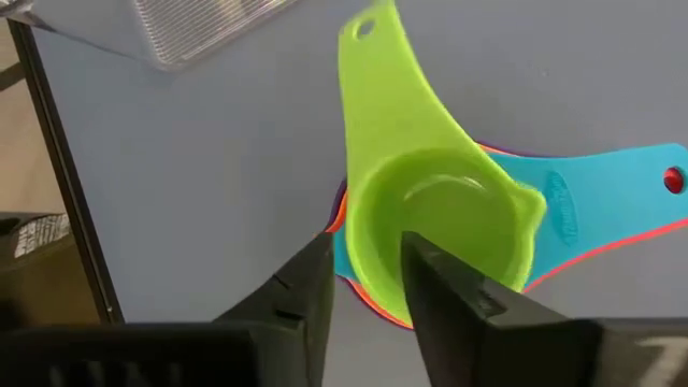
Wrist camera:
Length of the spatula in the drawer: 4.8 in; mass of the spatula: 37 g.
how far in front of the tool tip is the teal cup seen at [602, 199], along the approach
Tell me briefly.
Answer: About 1.6cm along the axis.
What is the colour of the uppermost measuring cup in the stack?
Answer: The uppermost measuring cup is lime green.
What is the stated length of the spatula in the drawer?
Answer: The stated length of the spatula is 4.8 in.
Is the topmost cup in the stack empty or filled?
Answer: The topmost cup is empty.
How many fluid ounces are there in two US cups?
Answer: There are 16 US fluid ounces in two US cups.
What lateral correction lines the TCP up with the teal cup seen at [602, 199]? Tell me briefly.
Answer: It comes to 8.0cm right.
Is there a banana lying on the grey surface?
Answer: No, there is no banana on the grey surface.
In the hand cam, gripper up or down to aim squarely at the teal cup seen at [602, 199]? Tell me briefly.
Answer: Up from the camera's view.
